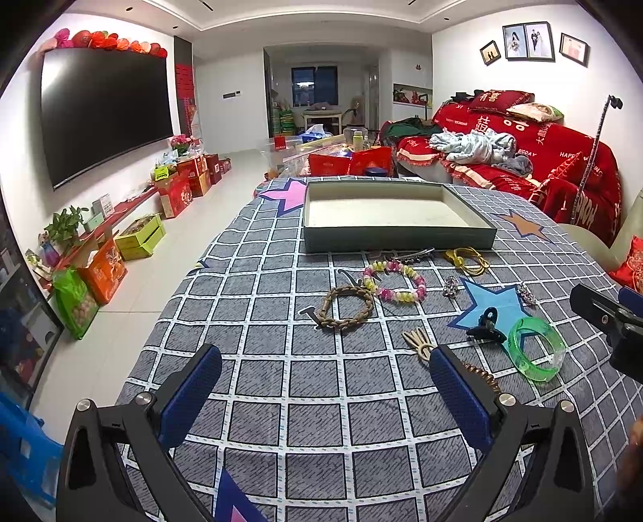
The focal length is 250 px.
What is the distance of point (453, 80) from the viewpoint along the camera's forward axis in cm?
219.8

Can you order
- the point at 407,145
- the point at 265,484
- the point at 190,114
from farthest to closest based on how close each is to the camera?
the point at 190,114, the point at 407,145, the point at 265,484

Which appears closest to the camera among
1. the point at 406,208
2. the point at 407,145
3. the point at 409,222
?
the point at 409,222

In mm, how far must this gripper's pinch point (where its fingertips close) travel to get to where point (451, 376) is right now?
70

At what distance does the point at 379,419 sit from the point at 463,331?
0.397ft

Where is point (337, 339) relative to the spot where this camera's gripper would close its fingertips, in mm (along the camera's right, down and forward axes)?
(12, 22, 81)

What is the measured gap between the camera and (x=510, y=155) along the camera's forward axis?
51.67 inches

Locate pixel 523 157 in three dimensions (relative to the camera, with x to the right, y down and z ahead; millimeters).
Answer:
(1432, -848, 1207)

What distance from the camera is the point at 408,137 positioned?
2.339m

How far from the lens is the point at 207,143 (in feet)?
13.074

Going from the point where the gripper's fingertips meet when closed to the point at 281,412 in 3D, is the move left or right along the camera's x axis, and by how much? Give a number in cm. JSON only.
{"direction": "left", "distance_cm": 3.1}

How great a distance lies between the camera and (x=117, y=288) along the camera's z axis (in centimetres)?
113.5

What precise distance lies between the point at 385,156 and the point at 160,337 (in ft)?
3.260

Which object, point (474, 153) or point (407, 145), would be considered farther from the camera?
point (407, 145)

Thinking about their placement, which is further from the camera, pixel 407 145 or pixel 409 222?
pixel 407 145

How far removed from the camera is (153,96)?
165.1cm

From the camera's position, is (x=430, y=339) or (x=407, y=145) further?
(x=407, y=145)

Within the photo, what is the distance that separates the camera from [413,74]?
10.990 feet

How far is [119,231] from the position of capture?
1.348 metres

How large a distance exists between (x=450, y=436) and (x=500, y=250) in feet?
1.020

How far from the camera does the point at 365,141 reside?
3.954ft

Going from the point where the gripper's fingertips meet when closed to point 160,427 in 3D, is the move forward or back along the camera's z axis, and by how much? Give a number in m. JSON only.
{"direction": "back", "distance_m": 0.077}

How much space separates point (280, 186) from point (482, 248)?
1.461 feet

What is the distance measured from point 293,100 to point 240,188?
4.037 metres

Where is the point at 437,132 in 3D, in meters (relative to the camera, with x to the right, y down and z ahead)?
(1.353, -1.718, 2.404)

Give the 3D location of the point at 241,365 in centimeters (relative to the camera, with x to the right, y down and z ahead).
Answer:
(-6.9, 7.5, 19.0)

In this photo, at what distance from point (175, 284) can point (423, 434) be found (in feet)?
4.462
